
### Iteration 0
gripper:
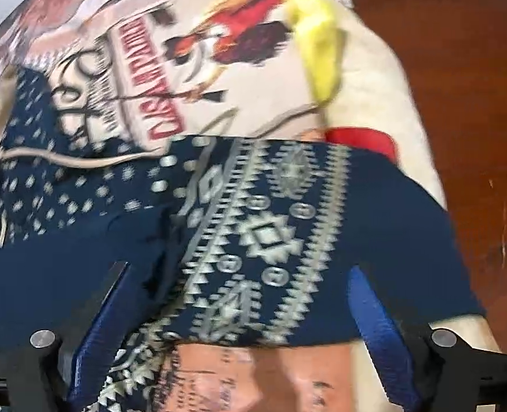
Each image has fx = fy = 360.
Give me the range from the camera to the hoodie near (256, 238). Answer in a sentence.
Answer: I'd estimate 224 millimetres.
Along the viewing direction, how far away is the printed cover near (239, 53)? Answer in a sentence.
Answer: That's 361 millimetres.
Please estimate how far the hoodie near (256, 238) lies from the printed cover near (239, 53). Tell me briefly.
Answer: approx 231 millimetres
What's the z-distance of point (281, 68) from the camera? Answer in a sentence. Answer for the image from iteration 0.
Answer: It's roughly 341 millimetres from the lens.
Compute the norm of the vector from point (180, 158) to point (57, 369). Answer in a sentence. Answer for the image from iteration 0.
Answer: It's about 195 millimetres.

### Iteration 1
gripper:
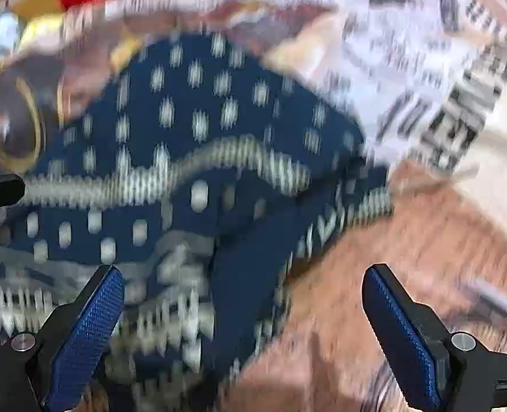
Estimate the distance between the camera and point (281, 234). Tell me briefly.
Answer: Depth: 177 millimetres.
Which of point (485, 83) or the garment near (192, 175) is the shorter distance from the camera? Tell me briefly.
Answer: Closer: the garment near (192, 175)
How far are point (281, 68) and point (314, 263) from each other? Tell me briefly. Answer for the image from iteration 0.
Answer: About 217 millimetres apart.
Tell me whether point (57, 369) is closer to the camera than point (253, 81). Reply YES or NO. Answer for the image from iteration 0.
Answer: YES
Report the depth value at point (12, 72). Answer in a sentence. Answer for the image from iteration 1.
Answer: It's about 265 millimetres away.
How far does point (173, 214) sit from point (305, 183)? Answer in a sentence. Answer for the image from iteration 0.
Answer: I'd say 95 millimetres.
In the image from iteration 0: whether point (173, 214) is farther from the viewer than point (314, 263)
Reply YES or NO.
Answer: YES
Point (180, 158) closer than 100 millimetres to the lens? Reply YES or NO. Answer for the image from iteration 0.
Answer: NO
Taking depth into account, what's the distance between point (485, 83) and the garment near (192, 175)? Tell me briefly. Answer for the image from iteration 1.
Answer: Best guess: 277 millimetres.
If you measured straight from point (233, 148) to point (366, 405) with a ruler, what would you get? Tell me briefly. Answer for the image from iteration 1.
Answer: About 165 millimetres.
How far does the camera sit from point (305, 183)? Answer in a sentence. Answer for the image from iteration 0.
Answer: I'd estimate 242 millimetres.
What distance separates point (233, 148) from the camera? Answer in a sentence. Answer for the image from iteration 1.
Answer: I'd estimate 183 millimetres.
